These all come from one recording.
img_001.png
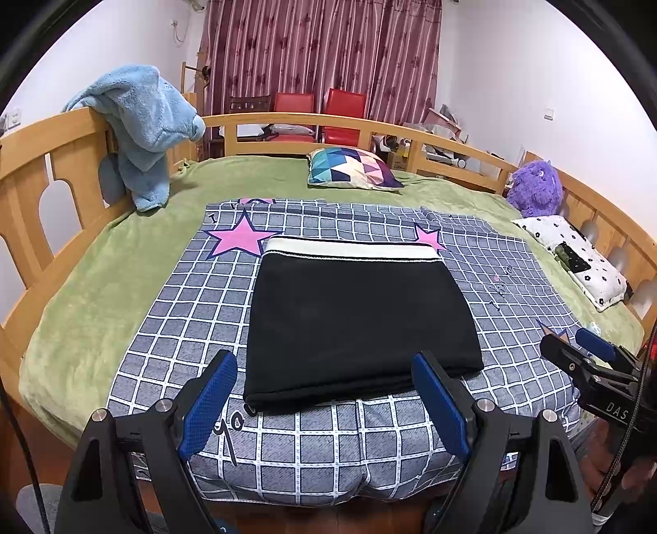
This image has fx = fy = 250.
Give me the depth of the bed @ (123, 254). ~18.1 inches.
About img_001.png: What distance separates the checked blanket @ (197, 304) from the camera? ~14.9 inches.
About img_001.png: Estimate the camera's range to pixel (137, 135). ~17.7 inches.
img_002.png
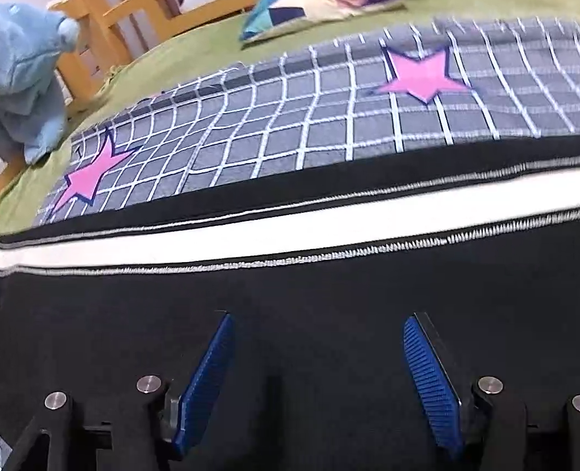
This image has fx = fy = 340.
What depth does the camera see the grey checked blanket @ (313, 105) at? ~13.6 inches.
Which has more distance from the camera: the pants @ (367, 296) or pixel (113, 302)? Pixel (113, 302).
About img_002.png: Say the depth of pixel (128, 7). ~34.3 inches.
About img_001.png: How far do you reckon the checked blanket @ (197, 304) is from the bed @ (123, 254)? ~11.8 inches.
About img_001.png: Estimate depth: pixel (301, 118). ~38.8 inches.
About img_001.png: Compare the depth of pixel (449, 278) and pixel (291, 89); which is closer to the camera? Pixel (449, 278).
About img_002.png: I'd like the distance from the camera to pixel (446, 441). ~2.6 inches.
